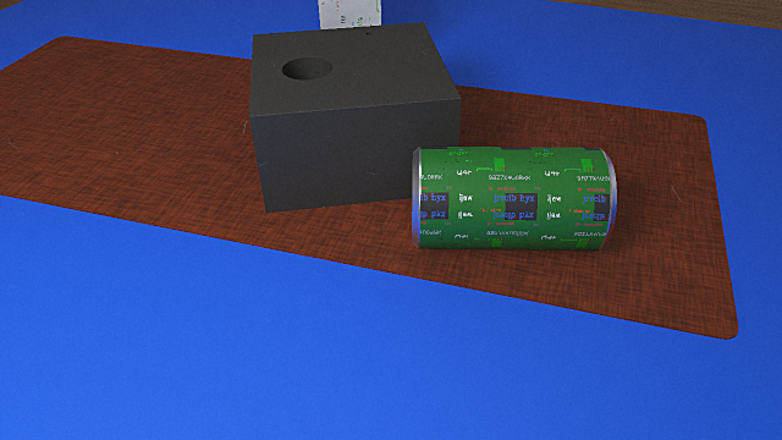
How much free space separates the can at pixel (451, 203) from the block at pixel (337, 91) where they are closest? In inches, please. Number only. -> 0.4
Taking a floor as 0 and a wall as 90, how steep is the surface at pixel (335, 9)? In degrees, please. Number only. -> 90
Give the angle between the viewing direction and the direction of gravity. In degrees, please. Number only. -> 51
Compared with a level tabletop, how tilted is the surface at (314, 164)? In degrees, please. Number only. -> 90
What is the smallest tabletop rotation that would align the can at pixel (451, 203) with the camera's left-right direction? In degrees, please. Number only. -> 2
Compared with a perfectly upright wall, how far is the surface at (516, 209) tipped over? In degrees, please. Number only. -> 26
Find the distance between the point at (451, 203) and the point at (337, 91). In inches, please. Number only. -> 4.6
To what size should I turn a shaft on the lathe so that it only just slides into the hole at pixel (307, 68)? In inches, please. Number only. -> 1.4
